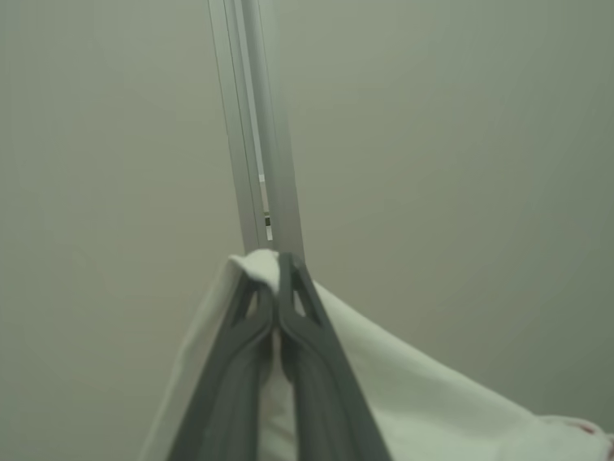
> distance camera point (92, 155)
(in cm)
Maybe 40.4 cm.
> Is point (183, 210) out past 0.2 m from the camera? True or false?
true
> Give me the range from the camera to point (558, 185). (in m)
Depth: 0.602 m.
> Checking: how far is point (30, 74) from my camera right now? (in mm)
I'd say 388 mm.
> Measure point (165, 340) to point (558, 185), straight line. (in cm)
About 58.4 cm apart.
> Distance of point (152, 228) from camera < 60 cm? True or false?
true
